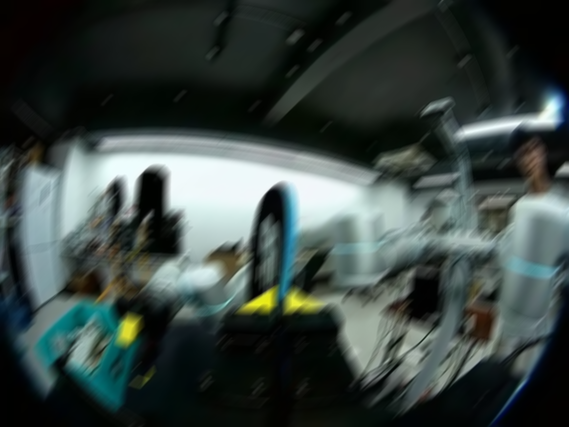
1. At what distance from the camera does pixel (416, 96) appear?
1.82 meters
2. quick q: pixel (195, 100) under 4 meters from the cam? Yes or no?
Yes
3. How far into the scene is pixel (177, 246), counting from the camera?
2.37 meters
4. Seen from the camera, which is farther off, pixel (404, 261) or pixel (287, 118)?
Pixel (287, 118)
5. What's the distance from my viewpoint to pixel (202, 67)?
1.80 meters
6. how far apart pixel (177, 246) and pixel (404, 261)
2.69 meters
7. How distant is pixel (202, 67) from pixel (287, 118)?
1.88 meters
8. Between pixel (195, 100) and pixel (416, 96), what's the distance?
3.56 meters
